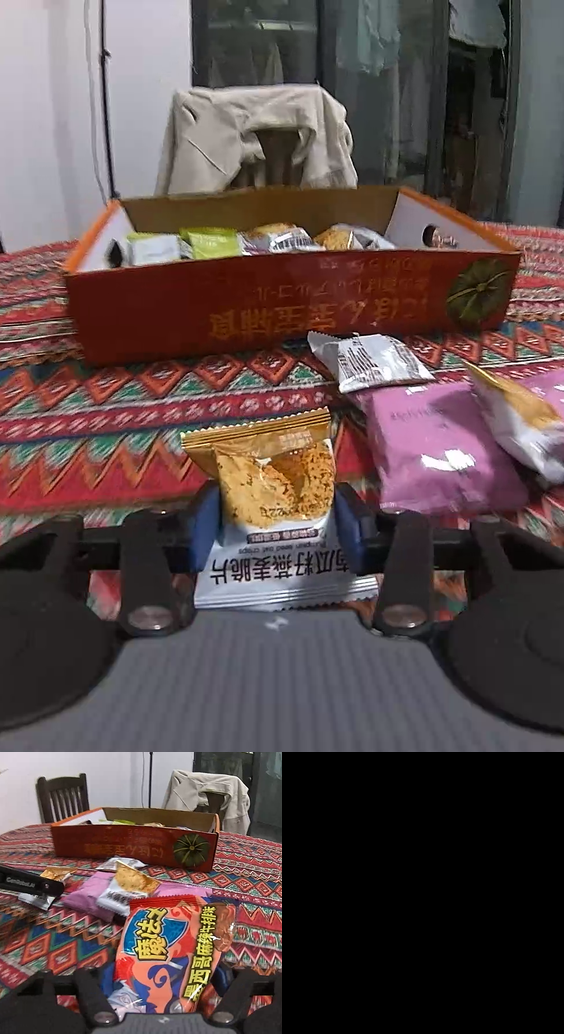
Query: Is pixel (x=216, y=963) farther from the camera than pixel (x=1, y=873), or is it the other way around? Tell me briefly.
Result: I'd go with pixel (x=1, y=873).
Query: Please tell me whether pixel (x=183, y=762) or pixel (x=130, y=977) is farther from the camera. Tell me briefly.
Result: Pixel (x=183, y=762) is further away.
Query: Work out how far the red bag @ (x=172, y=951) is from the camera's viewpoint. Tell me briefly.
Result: The depth is 11.8 cm.
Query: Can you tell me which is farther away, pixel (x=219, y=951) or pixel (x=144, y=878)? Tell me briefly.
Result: I think pixel (x=144, y=878).
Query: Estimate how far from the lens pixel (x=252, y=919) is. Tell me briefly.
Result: Maybe 21.3 cm.
